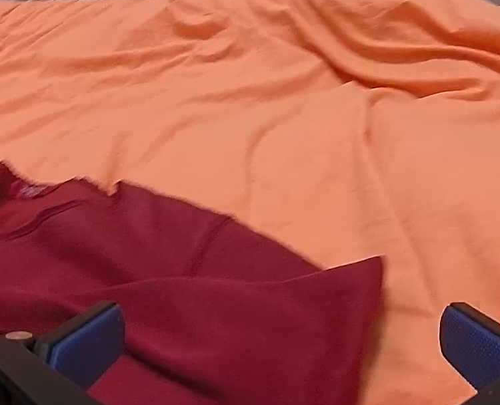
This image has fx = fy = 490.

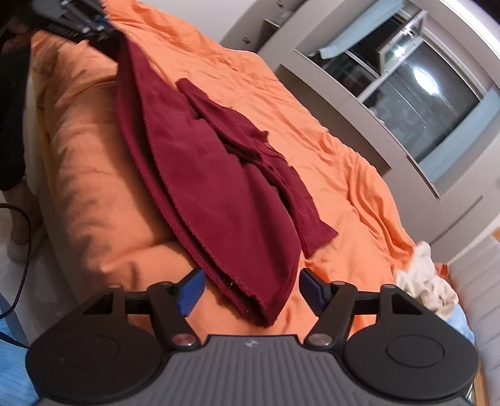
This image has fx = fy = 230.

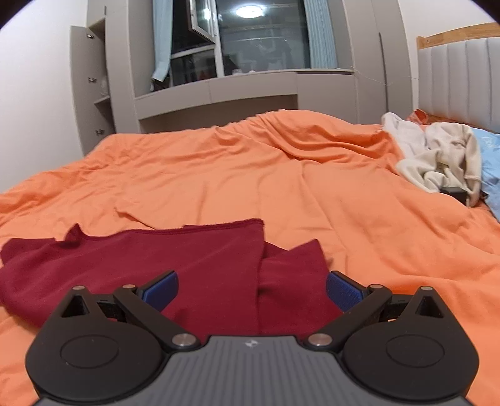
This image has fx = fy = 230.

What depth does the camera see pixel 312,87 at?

151.6 cm.

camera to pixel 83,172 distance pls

89.3 cm.

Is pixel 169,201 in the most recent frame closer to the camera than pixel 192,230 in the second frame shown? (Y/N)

N.

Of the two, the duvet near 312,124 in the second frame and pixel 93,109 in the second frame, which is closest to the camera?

Pixel 93,109 in the second frame.

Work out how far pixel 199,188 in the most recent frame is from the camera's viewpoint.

57.2 cm.

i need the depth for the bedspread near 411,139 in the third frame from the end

41.6 cm.

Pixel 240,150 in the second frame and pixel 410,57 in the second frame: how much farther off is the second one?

135.7 cm.

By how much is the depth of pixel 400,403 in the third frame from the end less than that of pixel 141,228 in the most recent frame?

22.4 cm.

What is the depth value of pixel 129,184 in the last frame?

74.3 cm.

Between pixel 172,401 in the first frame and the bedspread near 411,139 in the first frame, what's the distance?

31.1 cm.

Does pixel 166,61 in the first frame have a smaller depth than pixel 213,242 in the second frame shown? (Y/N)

N.

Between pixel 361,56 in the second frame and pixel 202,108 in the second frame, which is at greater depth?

Pixel 361,56 in the second frame.

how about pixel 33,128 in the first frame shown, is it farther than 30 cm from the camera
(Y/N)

Y.

